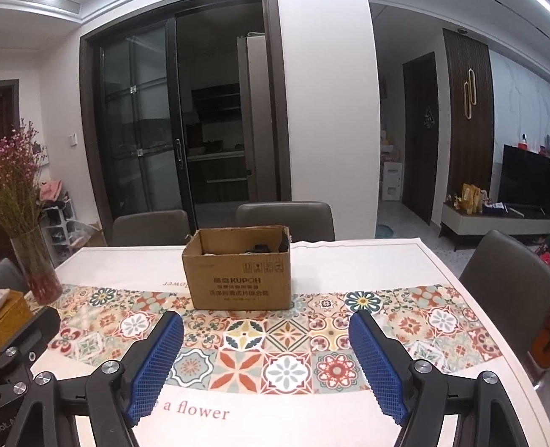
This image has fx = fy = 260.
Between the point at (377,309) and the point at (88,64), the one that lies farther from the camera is the point at (88,64).
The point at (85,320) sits 0.53 m from the camera.
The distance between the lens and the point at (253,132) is 1.81 m.
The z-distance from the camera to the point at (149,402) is 0.07 m.
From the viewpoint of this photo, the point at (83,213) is 1.83 m away.
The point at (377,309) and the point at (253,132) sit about 1.57 m from each other.
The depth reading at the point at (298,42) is 1.35 m.
